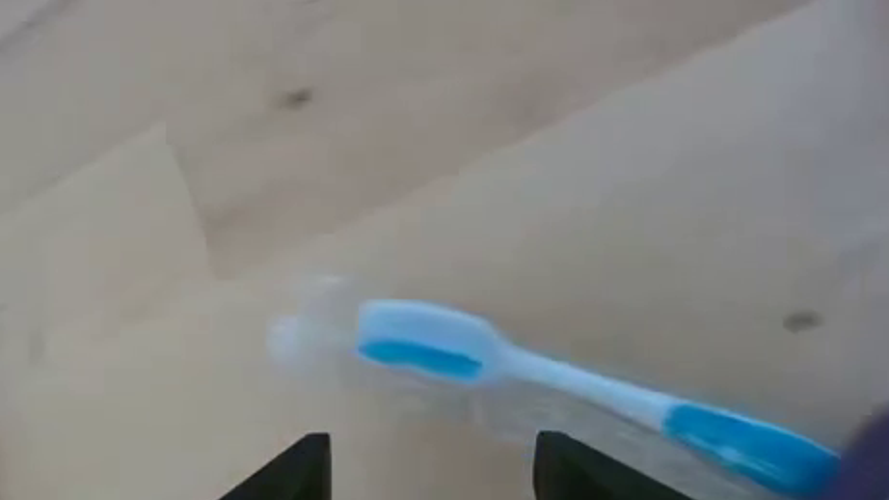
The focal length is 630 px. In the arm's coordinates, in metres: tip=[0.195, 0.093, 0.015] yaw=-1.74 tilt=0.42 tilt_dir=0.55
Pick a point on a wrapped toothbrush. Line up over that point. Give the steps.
Wrapped toothbrush: at (579, 394)
Spot straight below the gripper: (456, 424)
Error right in the image ≈ 0.025 m
Error up in the image ≈ 0.008 m
Image right, in the arm's axes = (cos(yaw), sin(yaw)) = (cos(-1.74), sin(-1.74)) = (-0.168, -0.986)
Image up, in the arm's axes = (-sin(yaw), cos(yaw)) = (0.986, -0.168)
Move = error right * image right + error up * image up = 0.025 * (-0.168, -0.986) + 0.008 * (0.986, -0.168) = (0.004, -0.026) m
Target = tip + move = (0.195, 0.093) + (0.004, -0.026) = (0.199, 0.067) m
Distance to move = sqrt(0.004^2 + (-0.026)^2) = 0.026 m
Lined up before the move (within 0.02 m)? 0.026 >= 0.02, so no
